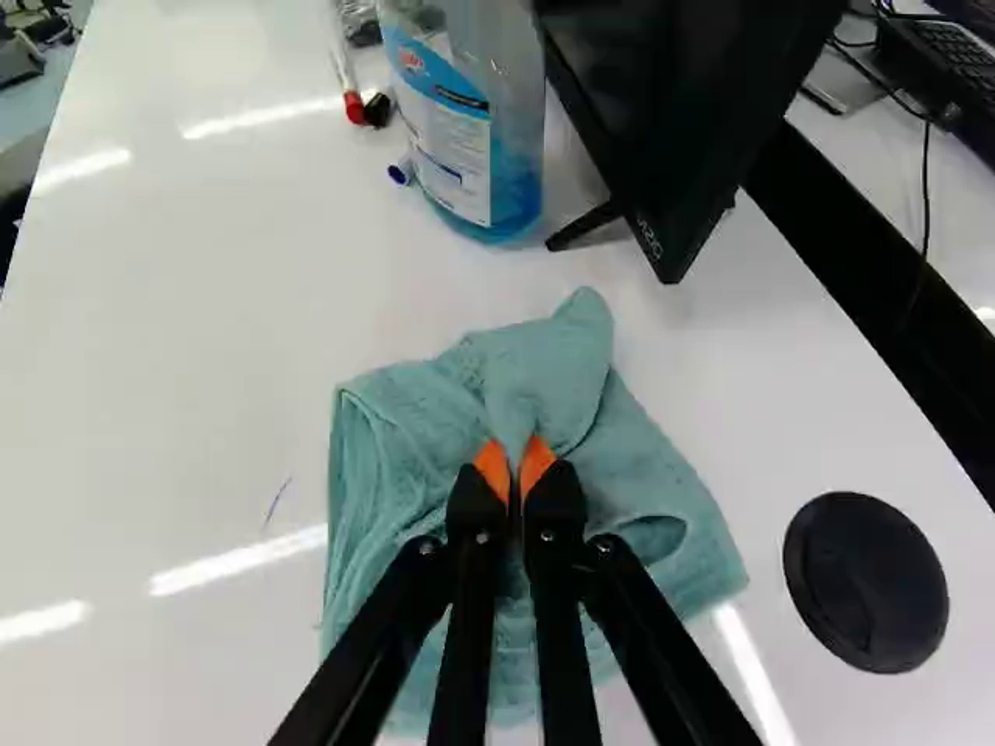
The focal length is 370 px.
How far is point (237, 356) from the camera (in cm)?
24.9
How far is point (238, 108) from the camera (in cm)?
35.1
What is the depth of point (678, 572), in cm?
16.9
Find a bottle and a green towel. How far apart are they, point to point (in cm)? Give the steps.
Bottle: pixel (464, 58), depth: about 18.1 cm
Green towel: pixel (412, 420), depth: about 19.6 cm
Difference across the image: about 18.3 cm
Depth difference = 19.6 - 18.1 = 1.5 cm
Straight-line distance = sqrt(difference across the image^2 + depth difference^2) = sqrt(18.3^2 + 1.5^2) = 18.4 cm
